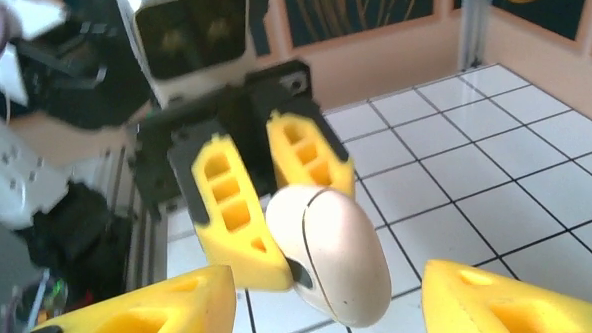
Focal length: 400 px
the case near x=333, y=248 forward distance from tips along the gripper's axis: 2.4 centimeters
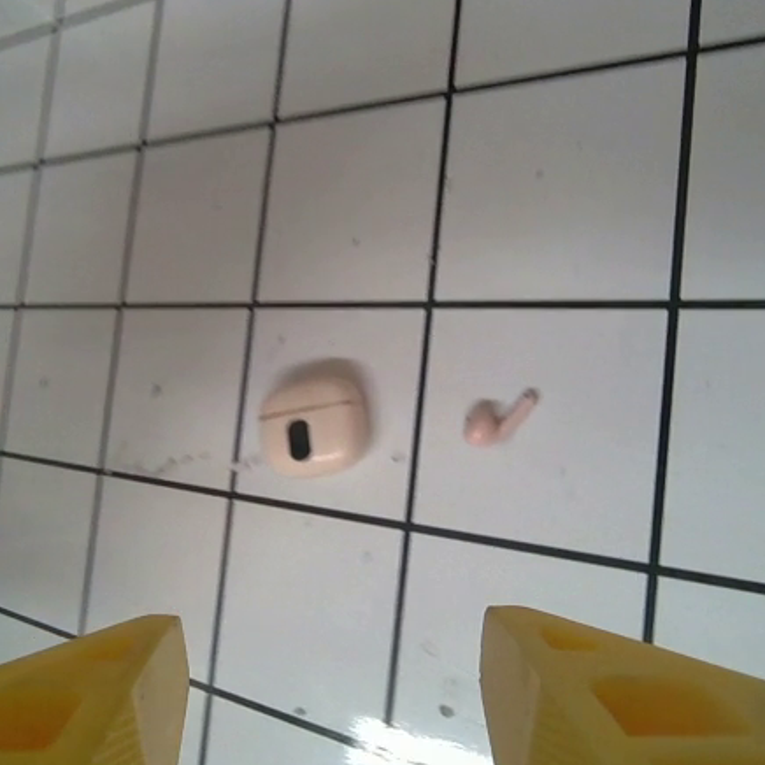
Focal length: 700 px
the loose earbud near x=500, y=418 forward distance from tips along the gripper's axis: 18.8 centimeters
